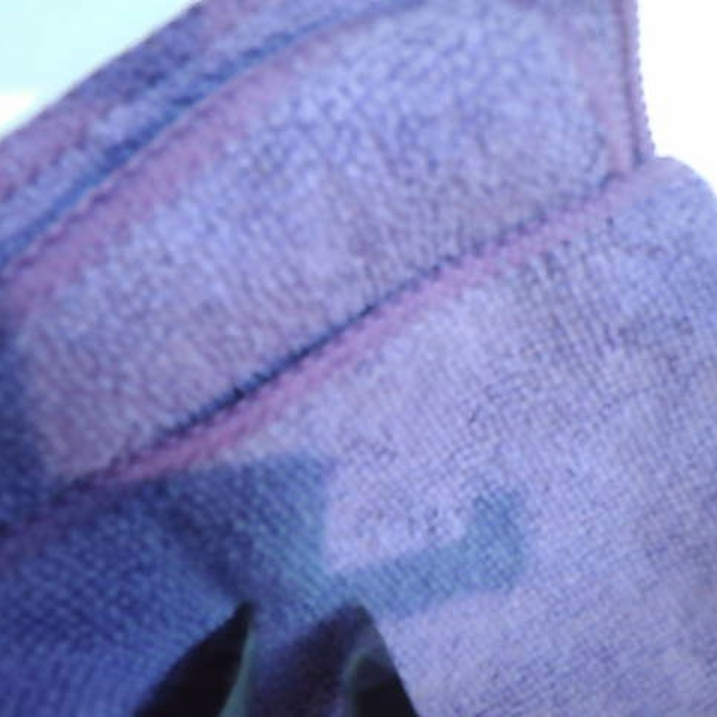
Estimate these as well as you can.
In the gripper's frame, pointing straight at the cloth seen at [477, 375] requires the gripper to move up.
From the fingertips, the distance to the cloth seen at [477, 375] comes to 4.6 cm.
